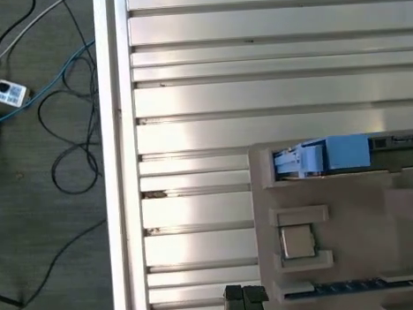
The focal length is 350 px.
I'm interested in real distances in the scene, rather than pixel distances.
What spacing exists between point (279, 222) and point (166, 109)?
17.1cm

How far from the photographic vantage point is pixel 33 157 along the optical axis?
1231 millimetres

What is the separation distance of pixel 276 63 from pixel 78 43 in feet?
3.48

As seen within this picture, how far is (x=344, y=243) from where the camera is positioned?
0.36 meters

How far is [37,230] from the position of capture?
1.21 m

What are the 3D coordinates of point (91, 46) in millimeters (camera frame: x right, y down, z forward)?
(-404, -382, 1259)

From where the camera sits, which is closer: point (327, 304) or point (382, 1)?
point (327, 304)

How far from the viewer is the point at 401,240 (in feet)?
1.19

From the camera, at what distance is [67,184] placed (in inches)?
48.11

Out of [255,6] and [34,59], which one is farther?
[34,59]

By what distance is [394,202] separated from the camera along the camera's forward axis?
349 mm

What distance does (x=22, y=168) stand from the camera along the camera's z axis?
122.9cm

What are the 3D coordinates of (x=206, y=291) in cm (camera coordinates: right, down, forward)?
(0.1, 14.7, 37.0)

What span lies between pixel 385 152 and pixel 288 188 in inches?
5.98

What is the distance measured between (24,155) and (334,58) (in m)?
1.15

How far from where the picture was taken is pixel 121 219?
37.8cm
